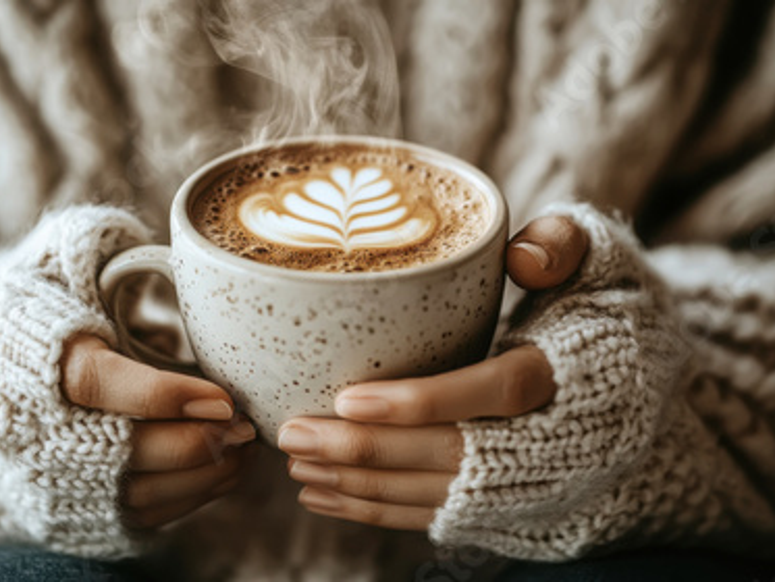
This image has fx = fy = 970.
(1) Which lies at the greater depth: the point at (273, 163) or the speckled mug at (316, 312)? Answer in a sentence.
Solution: Between the point at (273, 163) and the speckled mug at (316, 312), the greater distance from the camera belongs to the point at (273, 163).
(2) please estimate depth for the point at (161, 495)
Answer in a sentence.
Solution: In camera coordinates, the point at (161, 495) has a depth of 375 millimetres.
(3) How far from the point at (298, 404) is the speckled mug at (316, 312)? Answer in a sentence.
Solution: A string stretched from the speckled mug at (316, 312) to the point at (298, 404) would measure 44 millimetres.
